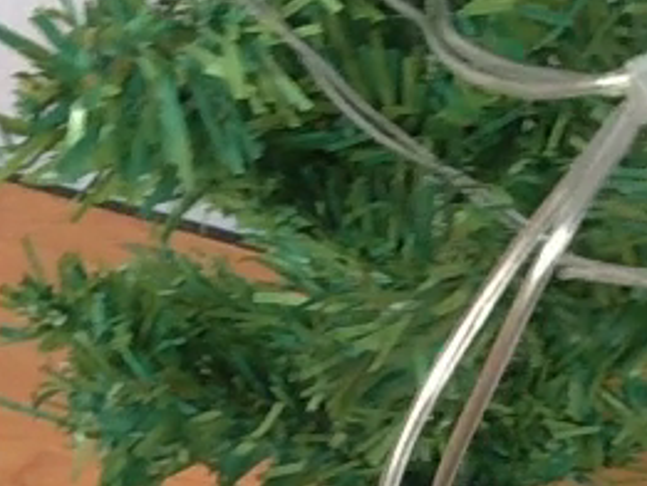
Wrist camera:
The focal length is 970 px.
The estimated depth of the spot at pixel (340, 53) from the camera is 6.6 inches.
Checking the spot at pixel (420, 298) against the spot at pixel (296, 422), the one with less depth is the spot at pixel (420, 298).
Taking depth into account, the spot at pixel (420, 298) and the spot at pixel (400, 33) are 1.8 inches apart.
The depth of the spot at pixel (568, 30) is 6.4 inches.
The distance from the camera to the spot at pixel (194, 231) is 26.0 inches.
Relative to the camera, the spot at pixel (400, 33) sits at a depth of 6.7 inches.
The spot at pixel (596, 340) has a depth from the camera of 9.5 inches.
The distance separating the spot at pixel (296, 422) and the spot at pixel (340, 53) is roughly 3.4 inches.
